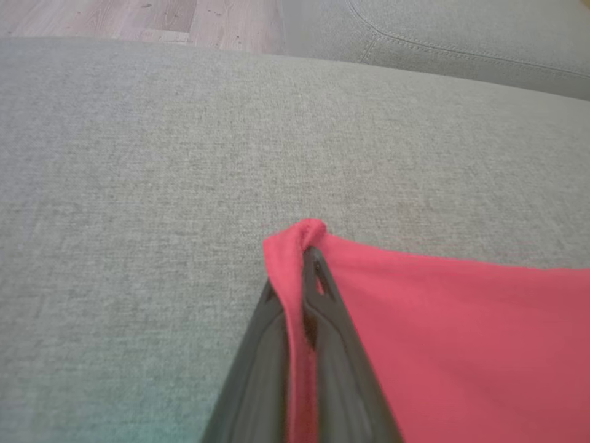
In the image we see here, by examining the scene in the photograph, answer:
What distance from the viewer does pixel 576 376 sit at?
0.106 m

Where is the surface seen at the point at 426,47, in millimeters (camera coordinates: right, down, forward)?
(164, -217, 374)

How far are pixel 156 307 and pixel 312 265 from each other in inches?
2.34

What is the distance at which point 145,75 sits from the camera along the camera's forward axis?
0.191 m

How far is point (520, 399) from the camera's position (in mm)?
101

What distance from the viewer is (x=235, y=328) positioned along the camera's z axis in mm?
106

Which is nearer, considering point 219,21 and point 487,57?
point 487,57

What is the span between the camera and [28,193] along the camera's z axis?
0.130 m

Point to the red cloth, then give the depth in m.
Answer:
[490, 344], 0.112 m

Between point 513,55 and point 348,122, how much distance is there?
37.1 centimetres

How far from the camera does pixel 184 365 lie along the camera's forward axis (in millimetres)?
98

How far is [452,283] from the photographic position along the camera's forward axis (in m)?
0.124

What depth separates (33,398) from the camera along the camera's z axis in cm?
8.8

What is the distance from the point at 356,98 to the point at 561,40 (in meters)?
0.446

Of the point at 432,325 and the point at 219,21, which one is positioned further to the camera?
the point at 219,21

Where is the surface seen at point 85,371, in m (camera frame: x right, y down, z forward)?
(-0.068, 0.049, 0.094)

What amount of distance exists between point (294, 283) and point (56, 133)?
15.1 centimetres

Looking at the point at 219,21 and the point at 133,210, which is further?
the point at 219,21
